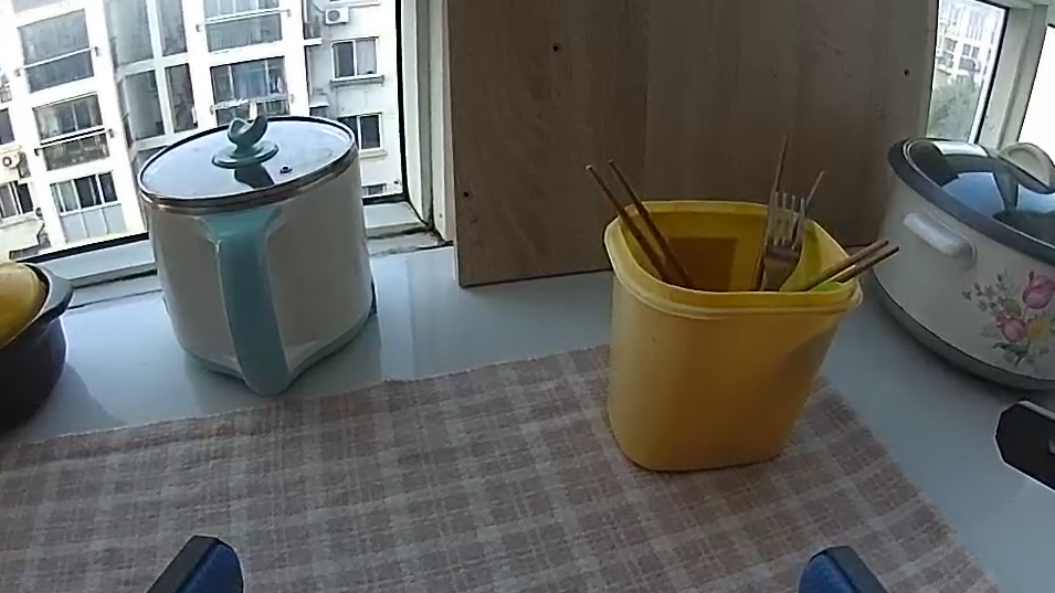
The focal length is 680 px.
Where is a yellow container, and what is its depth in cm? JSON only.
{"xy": [710, 372], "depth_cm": 36.7}
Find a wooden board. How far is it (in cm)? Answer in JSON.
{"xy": [662, 3], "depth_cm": 52.5}
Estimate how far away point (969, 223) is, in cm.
44.5
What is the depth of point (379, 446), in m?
0.440
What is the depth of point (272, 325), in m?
0.412
